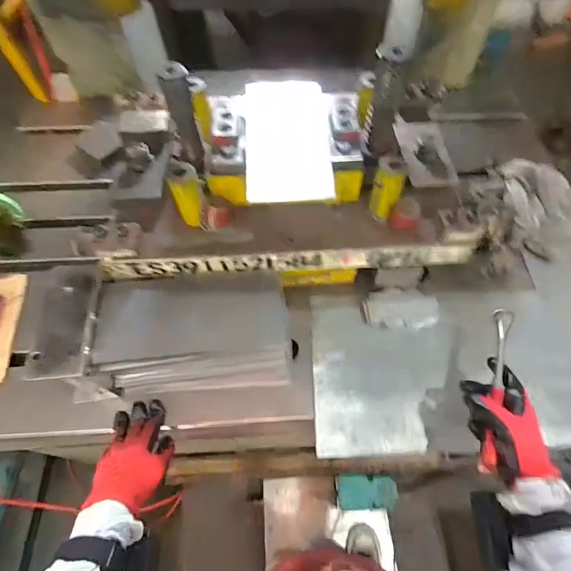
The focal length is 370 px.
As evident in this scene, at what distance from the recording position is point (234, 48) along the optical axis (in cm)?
187.7

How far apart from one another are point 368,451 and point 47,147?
3.132 ft

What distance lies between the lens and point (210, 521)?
4.343 feet

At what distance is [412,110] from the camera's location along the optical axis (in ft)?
2.389

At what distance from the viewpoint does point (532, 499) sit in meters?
0.381

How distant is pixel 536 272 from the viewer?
673 mm

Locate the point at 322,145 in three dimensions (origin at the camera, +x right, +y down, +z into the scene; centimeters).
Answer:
(5.7, -21.7, 56.5)

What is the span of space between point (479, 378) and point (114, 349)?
0.553 metres

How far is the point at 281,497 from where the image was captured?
123.3 centimetres

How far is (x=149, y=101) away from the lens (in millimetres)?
704

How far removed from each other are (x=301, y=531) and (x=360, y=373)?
88.3 cm

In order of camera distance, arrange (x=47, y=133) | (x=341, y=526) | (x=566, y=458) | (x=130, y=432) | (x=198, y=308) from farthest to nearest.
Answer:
(x=566, y=458) → (x=341, y=526) → (x=47, y=133) → (x=198, y=308) → (x=130, y=432)

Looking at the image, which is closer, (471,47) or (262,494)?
(471,47)

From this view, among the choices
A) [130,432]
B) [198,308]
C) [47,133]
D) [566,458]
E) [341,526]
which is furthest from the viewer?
[566,458]

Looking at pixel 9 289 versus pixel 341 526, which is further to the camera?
pixel 341 526

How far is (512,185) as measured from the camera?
73.2 centimetres

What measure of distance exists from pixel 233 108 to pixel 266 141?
0.098 metres

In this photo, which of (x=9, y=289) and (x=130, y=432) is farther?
(x=9, y=289)

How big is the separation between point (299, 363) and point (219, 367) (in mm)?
140

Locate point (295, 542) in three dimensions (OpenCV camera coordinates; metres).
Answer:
(0.035, 0.817, 1.222)

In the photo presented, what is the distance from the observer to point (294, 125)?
0.592m

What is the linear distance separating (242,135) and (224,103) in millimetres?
84

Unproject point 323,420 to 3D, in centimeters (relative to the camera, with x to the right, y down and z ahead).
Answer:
(5.8, 20.4, 57.4)
